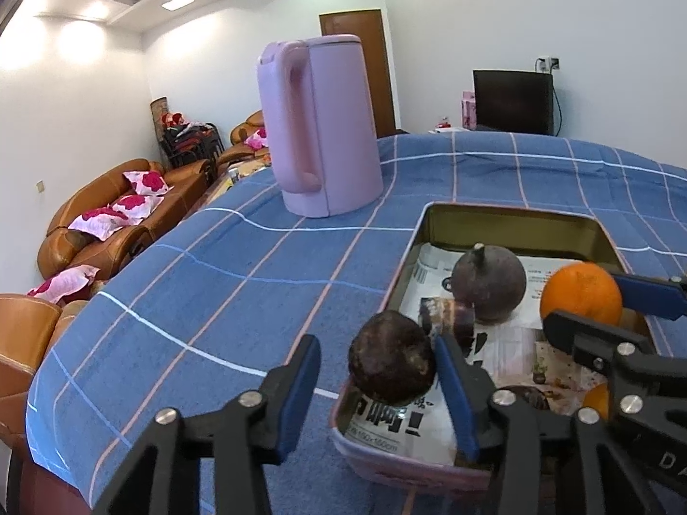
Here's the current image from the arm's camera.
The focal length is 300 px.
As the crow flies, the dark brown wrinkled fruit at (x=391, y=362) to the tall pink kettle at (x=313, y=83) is 11.1 in.
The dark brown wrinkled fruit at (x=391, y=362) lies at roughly 4.0 in from the camera.
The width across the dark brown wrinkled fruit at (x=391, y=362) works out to 1.4 in.
